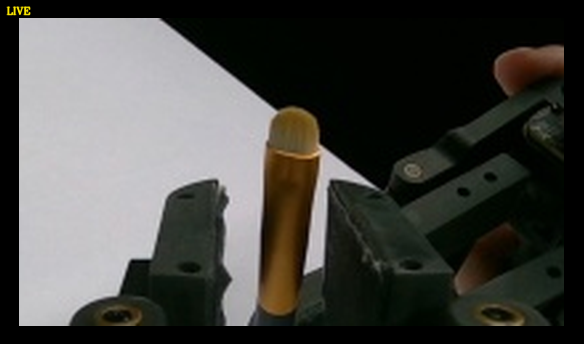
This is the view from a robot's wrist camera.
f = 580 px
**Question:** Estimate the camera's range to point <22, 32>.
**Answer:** ~413 millimetres

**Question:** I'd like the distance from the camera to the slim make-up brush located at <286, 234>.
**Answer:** ~88 millimetres

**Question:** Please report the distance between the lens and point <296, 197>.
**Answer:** ~86 millimetres

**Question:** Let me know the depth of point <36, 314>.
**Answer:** ~224 millimetres

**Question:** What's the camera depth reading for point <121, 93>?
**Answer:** ~422 millimetres

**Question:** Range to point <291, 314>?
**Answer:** ~107 millimetres

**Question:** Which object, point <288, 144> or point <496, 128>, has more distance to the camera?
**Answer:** point <496, 128>

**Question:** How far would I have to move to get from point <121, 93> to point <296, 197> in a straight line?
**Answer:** ~364 millimetres

